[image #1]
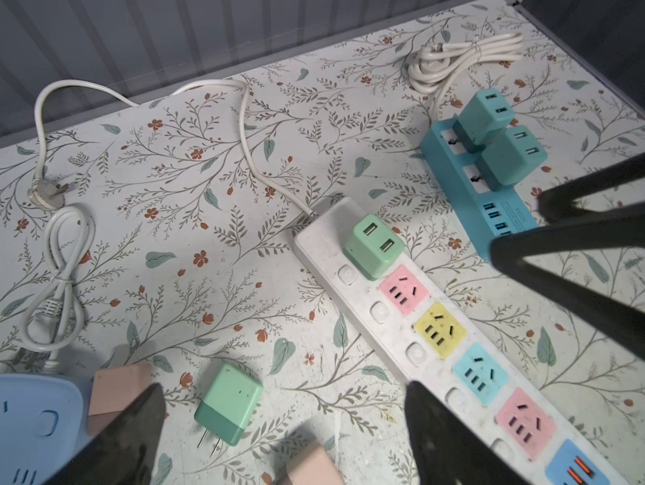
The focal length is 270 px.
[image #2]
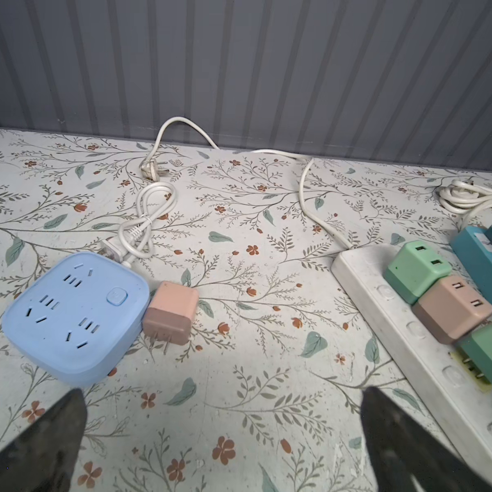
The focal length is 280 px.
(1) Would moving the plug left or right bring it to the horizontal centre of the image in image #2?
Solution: left
